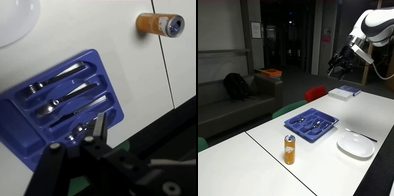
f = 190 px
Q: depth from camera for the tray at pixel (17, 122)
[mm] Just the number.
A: 579
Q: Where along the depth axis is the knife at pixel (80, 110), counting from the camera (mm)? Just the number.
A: 635
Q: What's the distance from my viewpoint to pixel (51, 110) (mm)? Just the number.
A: 585
